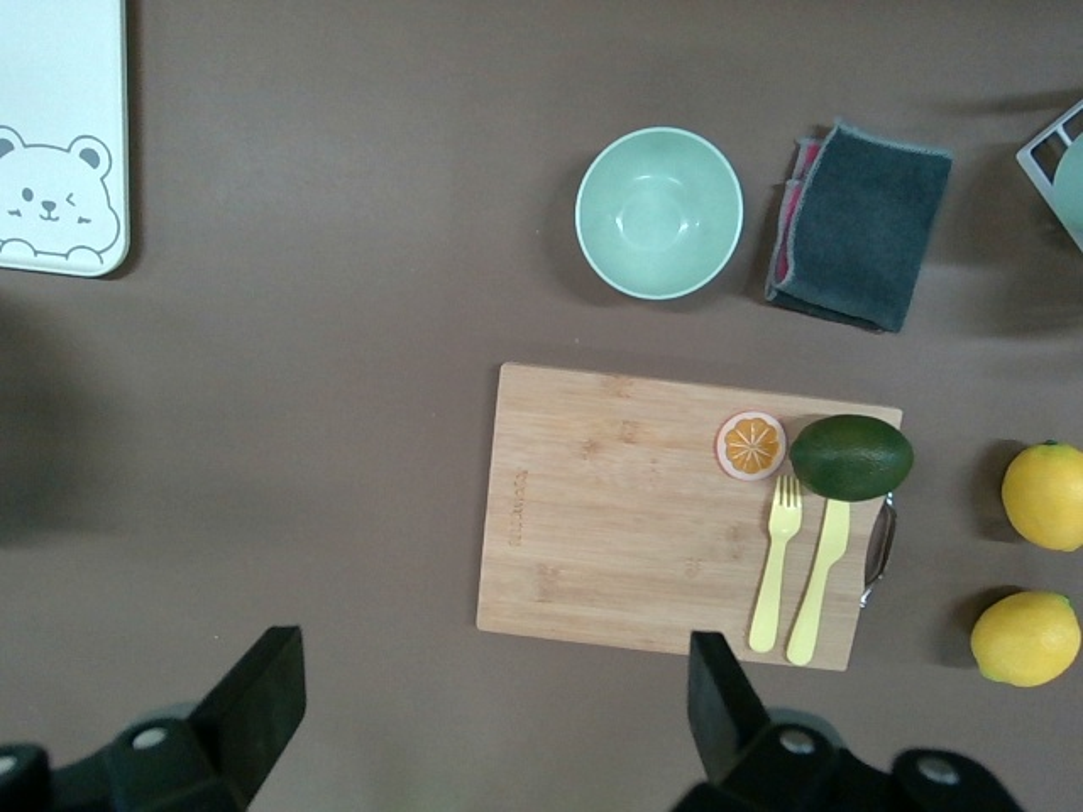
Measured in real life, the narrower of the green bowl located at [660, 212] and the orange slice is the orange slice.
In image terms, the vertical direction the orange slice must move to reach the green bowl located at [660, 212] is up.
